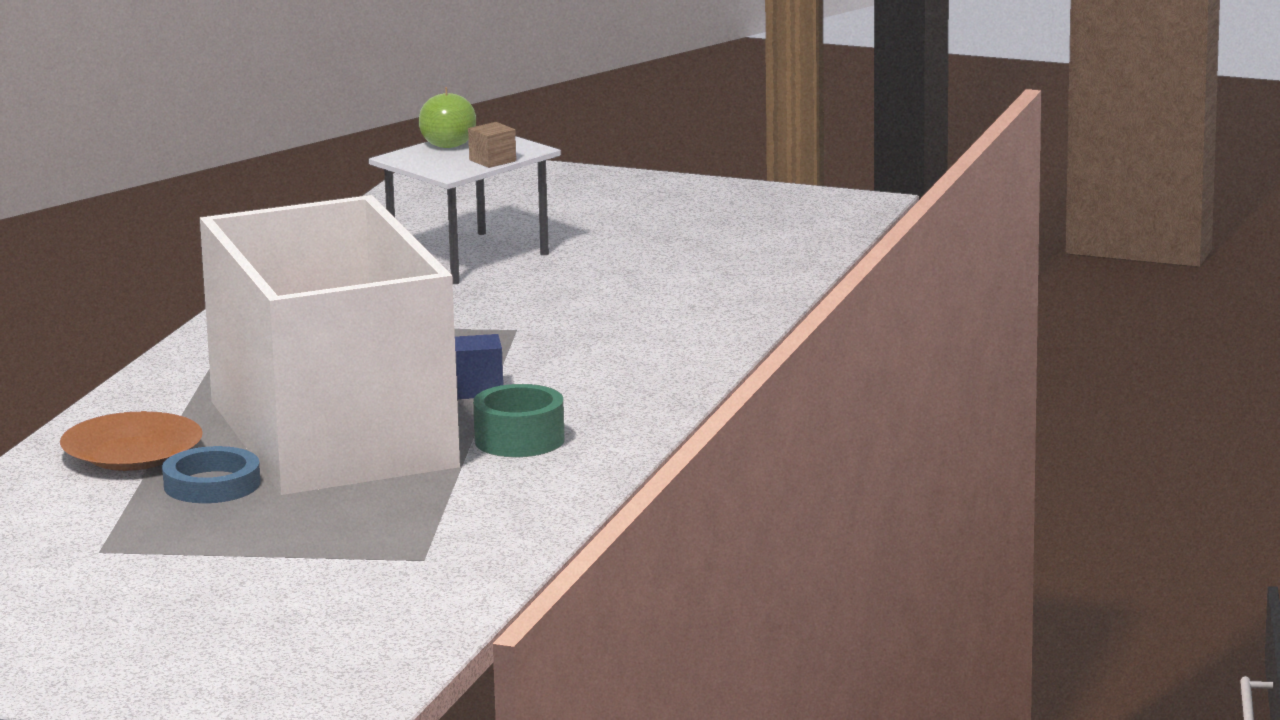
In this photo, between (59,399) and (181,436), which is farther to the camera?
(59,399)

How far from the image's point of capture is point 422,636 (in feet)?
12.393

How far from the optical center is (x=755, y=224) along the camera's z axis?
4.940m

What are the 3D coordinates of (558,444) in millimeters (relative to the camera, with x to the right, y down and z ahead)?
(-89, 93, 4233)

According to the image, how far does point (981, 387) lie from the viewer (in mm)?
4816

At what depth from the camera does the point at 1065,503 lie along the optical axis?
6.263 m

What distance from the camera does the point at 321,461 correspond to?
4.127 meters

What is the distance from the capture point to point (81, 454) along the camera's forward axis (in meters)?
4.214

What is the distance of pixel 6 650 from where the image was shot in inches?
148.31

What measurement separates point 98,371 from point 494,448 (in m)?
2.832

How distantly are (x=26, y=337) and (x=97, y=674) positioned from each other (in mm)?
3462

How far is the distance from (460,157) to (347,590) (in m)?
1.018

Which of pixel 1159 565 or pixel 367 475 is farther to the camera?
pixel 1159 565

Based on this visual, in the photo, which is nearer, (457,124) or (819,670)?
(819,670)

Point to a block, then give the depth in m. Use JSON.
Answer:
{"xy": [492, 144], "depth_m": 4.729}

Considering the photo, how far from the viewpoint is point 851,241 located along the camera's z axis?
486.9 cm

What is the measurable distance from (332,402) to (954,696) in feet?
3.614

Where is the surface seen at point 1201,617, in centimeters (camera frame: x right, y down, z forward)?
(84.8, 38.9, 583.6)
